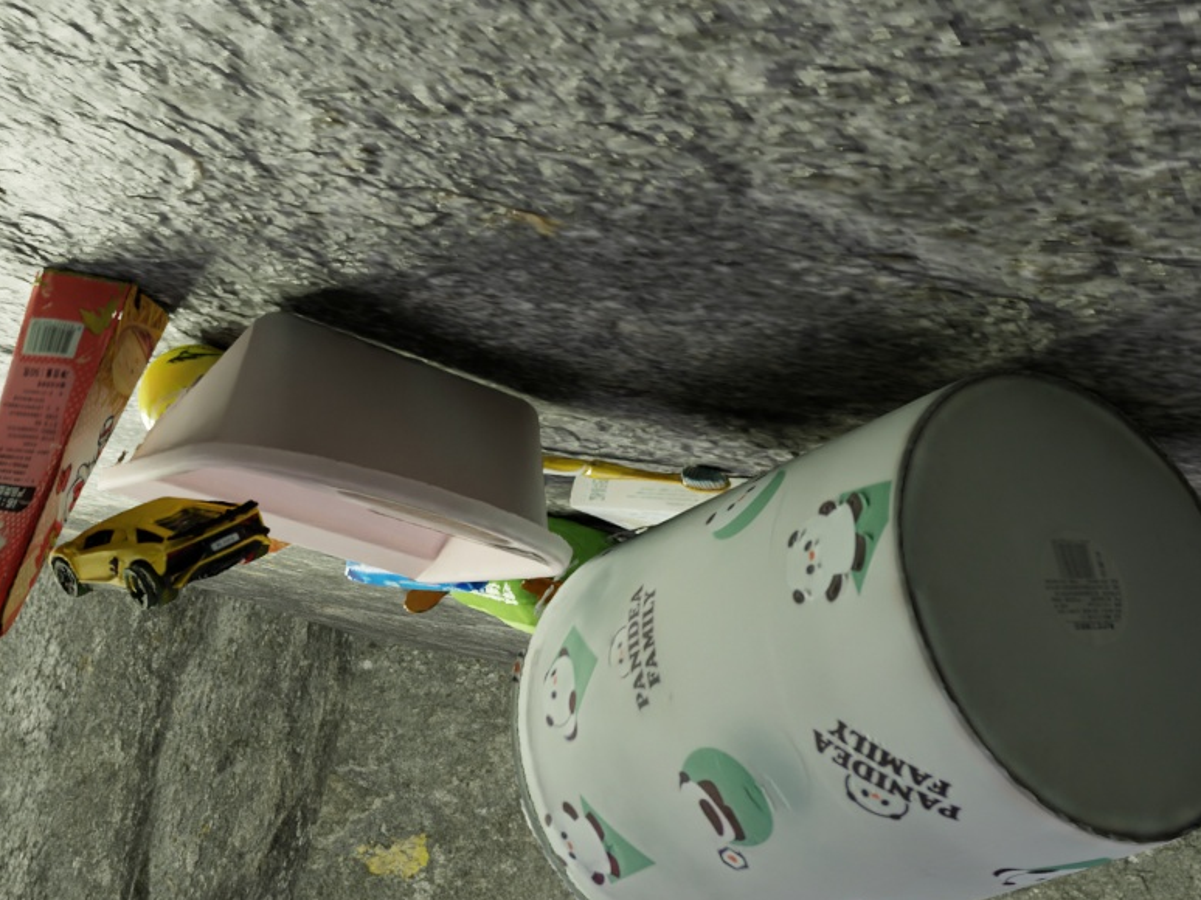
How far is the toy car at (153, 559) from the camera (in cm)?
73.7
